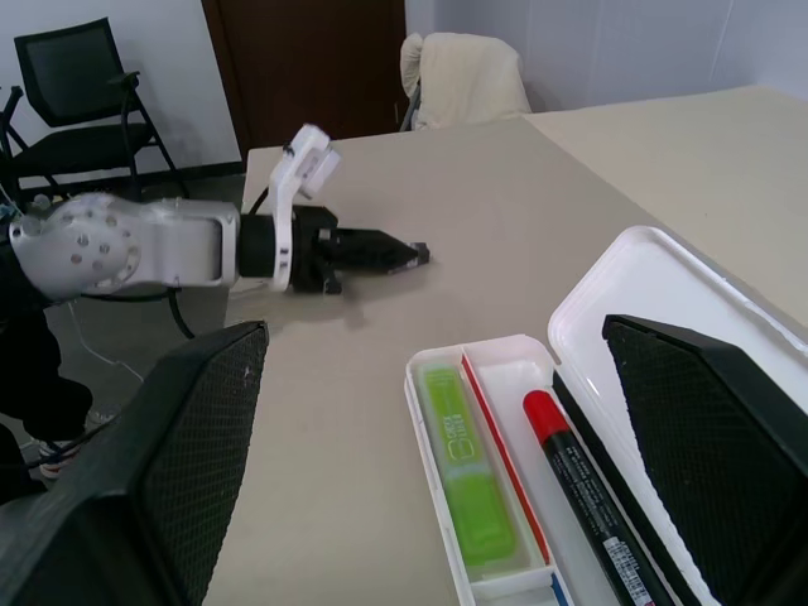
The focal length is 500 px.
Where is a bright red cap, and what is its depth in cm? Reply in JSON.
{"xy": [546, 414], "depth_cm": 26.6}
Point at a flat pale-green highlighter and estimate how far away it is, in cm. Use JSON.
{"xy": [471, 470], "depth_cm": 24.7}
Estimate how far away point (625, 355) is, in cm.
9.4
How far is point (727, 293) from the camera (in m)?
0.198
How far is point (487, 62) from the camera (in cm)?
107.0
